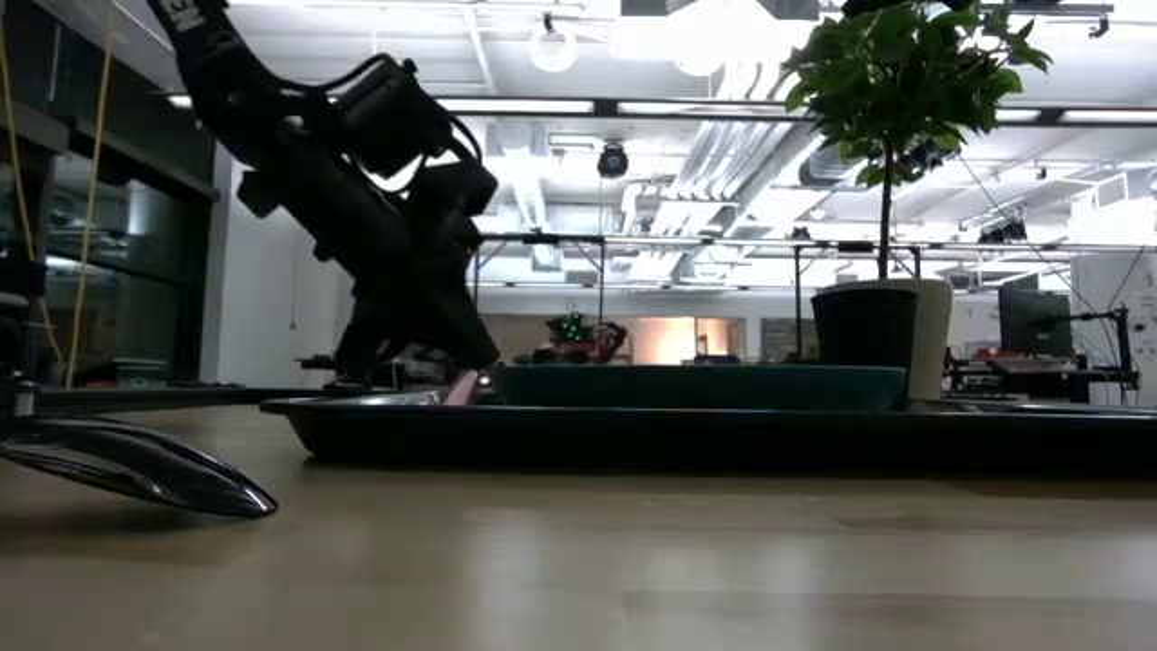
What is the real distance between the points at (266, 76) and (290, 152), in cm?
5.5
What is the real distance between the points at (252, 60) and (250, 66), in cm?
0.4
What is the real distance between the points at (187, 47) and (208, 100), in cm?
4.7
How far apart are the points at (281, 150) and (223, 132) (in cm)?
3.9
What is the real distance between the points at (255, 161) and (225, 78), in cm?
5.9
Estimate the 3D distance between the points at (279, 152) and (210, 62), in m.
0.072
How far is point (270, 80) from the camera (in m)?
0.427
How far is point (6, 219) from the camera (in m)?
0.412
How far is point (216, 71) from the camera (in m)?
0.416
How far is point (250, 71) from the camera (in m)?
0.423
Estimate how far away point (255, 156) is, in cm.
43.7
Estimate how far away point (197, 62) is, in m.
0.420
